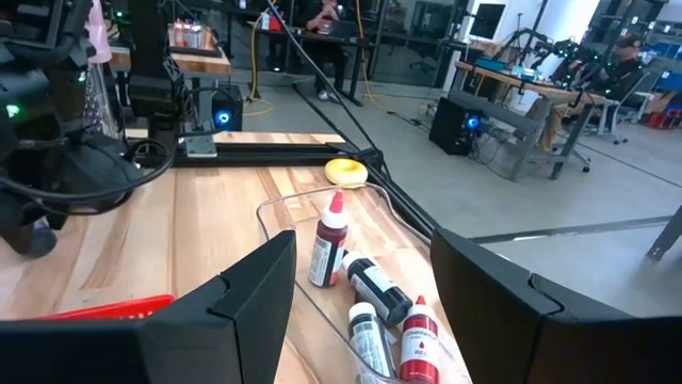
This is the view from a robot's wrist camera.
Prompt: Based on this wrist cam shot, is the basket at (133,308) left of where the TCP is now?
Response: Yes

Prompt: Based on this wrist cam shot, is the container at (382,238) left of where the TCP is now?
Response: No

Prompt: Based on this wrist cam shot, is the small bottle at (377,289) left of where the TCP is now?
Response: No

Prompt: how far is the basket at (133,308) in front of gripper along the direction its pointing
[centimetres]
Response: 13.6 cm

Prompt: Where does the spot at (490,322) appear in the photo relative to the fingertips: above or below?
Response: Below

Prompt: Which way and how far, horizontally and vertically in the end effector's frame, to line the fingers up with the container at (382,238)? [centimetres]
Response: 5.4 cm right, 19.6 cm down

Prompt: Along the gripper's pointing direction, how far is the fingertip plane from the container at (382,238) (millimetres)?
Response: 374 mm

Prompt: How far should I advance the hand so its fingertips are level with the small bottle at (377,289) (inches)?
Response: 8.7 in

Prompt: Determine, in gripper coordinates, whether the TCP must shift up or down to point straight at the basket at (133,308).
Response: Down

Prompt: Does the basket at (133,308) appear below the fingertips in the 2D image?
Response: Yes

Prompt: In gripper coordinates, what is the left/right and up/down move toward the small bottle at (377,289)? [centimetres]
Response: 3.1 cm right, 17.6 cm down

